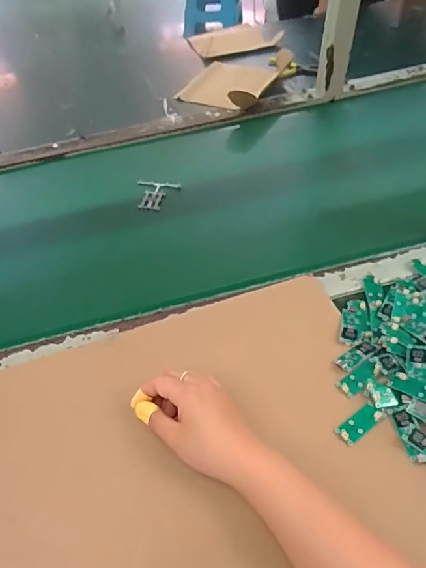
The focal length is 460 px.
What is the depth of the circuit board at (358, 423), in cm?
42.0
